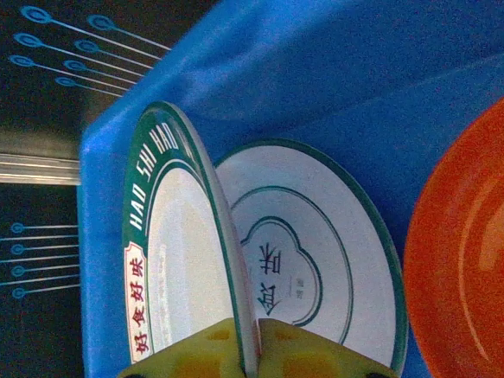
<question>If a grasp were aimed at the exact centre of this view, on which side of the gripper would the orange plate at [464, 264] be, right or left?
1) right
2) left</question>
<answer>1</answer>
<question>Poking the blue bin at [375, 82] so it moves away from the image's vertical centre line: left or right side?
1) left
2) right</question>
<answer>1</answer>
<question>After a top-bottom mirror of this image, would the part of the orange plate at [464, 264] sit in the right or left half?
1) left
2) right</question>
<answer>2</answer>
